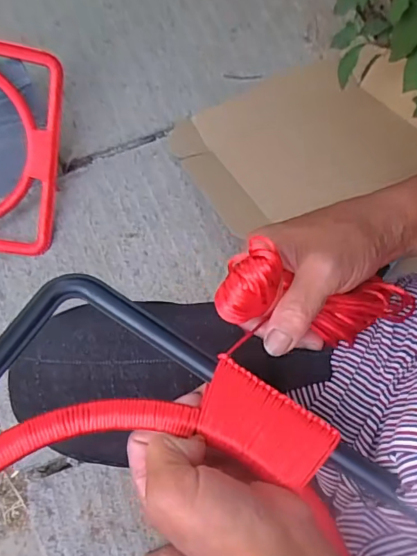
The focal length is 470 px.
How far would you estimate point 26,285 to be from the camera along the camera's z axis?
81.1 cm

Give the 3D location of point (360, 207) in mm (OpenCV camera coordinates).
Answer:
(97, -41, 318)

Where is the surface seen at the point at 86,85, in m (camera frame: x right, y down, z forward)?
(-0.226, -0.342, 0.969)

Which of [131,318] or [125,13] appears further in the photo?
[125,13]

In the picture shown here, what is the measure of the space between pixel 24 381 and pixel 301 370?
23.6cm

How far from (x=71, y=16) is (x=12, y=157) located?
0.34 metres

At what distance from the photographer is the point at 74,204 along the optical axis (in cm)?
87.2

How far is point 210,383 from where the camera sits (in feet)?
0.93

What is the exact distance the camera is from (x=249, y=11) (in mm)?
1023

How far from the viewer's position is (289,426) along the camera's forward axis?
274mm

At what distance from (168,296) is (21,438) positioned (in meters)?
0.55

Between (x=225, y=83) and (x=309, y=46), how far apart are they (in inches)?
7.06

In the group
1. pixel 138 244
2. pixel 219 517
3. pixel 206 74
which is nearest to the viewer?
pixel 219 517

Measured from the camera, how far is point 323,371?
0.34m

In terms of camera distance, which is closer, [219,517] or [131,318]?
[219,517]

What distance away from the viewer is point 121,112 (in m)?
0.94

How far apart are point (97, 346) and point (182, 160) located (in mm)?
576

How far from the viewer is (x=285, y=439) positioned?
10.68 inches

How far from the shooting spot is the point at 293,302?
285mm

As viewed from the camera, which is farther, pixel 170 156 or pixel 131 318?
pixel 170 156

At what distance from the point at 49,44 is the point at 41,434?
37.01 inches

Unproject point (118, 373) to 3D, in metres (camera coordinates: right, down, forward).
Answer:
(-0.072, 0.079, 0.370)

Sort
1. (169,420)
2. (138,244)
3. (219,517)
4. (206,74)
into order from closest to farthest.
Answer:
(219,517), (169,420), (138,244), (206,74)
